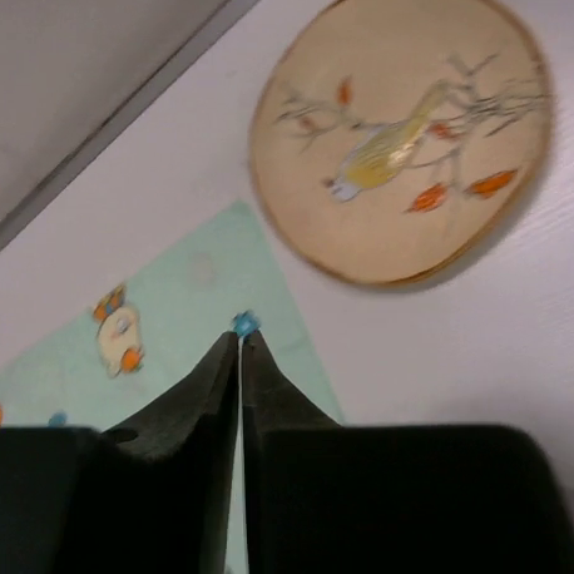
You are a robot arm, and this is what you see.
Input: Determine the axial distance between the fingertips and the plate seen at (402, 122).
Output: The axial distance from the jaws to the plate seen at (402, 122) is 0.211 metres.
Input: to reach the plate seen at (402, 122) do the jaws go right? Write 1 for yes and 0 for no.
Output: 1
